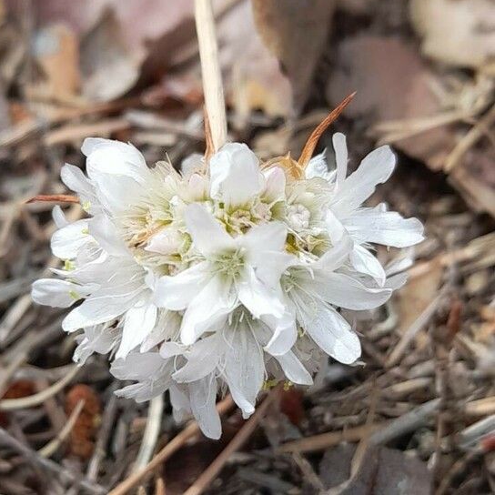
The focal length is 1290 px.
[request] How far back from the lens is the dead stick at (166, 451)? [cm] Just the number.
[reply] 10.5
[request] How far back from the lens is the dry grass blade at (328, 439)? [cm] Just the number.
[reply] 10.4
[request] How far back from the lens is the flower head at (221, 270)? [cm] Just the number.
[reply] 8.9
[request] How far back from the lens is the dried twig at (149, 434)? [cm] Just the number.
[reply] 10.6
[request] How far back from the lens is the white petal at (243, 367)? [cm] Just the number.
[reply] 9.1
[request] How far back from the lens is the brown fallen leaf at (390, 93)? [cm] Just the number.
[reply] 12.1
